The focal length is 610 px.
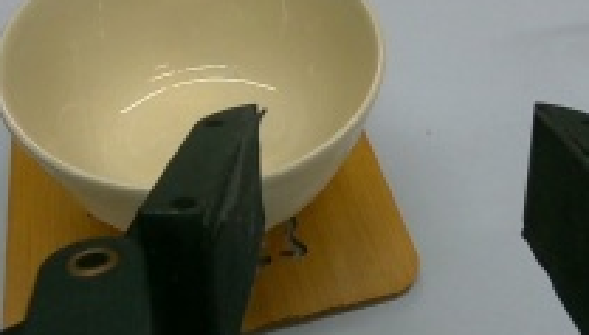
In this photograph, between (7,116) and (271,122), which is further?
(271,122)

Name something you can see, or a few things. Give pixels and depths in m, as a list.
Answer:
- orange wooden coaster [342, 257]: 0.225 m
- cream ceramic bowl [187, 66]: 0.253 m

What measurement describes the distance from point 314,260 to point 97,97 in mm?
101

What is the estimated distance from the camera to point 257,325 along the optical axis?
0.689 feet

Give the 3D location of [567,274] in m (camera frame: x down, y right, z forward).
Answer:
(0.016, 0.040, 0.088)

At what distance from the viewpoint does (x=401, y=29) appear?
0.31 m

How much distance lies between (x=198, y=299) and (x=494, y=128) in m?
0.22

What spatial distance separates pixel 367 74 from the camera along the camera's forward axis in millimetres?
200

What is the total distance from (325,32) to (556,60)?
138mm

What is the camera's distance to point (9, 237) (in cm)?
22.9

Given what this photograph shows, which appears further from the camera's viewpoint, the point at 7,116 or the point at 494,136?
the point at 494,136

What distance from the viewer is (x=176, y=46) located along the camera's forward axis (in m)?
0.25

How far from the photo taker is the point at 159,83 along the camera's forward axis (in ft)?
0.82

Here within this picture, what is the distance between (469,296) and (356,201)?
2.15 inches

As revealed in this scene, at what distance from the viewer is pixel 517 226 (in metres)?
0.24

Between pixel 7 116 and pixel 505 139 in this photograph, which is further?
pixel 505 139

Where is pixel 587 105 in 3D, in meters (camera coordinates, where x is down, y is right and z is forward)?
(-0.029, 0.140, 0.279)

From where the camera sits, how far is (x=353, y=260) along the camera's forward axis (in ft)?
0.73
